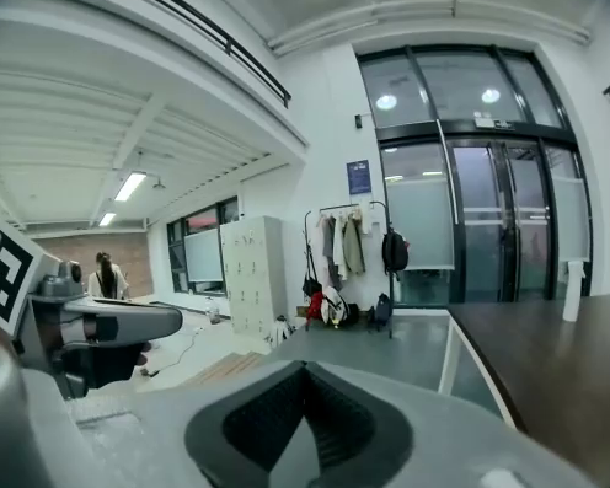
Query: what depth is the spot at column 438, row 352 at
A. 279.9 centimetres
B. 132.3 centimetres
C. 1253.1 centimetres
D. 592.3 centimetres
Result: B
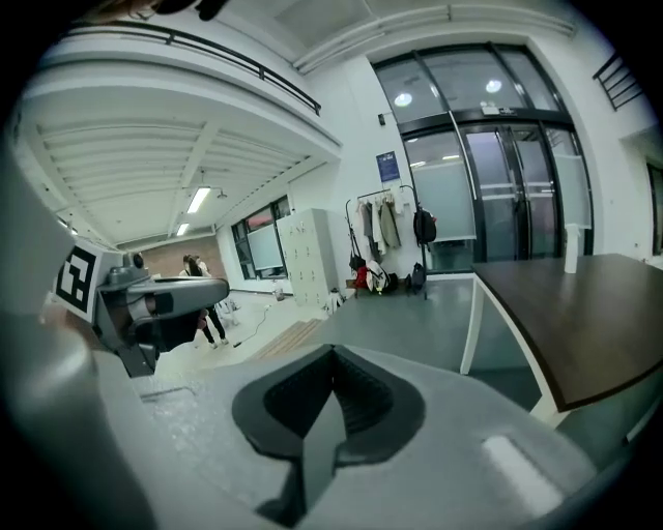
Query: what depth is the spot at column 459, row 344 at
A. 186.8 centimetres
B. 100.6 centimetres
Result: B
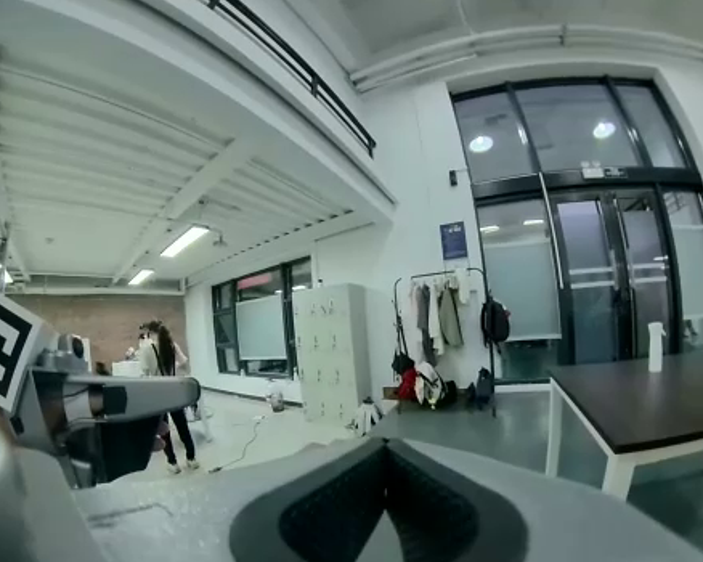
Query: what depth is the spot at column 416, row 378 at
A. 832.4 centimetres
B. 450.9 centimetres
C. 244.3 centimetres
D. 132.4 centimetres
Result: C
